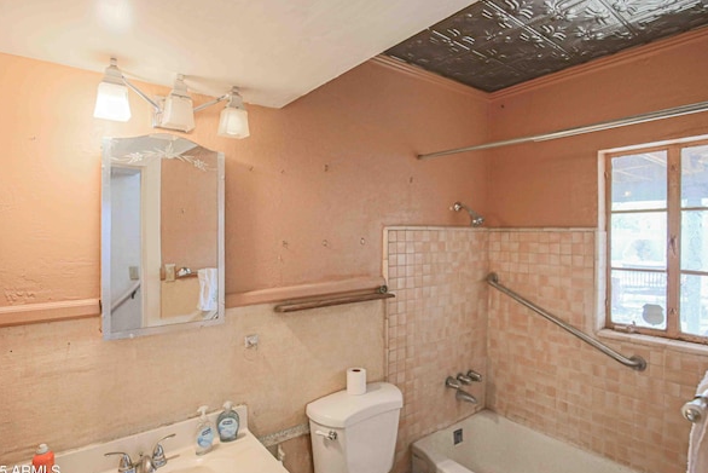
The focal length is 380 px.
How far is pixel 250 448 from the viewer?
151cm

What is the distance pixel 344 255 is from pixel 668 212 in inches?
66.5

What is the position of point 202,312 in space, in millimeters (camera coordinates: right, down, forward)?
(-599, 301, 1520)

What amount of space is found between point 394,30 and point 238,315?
122 centimetres

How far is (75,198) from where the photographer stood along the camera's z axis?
4.29ft

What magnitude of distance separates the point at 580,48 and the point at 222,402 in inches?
96.8

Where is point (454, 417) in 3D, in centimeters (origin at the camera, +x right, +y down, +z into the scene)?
(64, 114, 240)

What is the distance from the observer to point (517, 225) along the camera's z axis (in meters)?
2.51

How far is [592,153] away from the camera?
7.05 feet

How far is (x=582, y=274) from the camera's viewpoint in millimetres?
2184

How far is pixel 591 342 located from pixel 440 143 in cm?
144

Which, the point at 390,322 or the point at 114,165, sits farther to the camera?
the point at 390,322

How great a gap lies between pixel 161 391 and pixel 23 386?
408 mm

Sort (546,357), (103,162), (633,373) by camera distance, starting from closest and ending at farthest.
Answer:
(103,162) → (633,373) → (546,357)

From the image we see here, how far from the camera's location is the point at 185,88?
4.54 ft

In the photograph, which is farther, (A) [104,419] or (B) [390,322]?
(B) [390,322]

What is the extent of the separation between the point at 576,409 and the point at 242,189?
7.26 feet

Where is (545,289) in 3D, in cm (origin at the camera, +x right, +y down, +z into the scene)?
(119, 33, 235)

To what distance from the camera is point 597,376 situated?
2.12 metres

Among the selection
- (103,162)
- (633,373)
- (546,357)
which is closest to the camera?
(103,162)

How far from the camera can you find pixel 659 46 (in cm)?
190

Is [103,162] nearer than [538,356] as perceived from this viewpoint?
Yes

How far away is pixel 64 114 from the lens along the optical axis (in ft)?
4.24
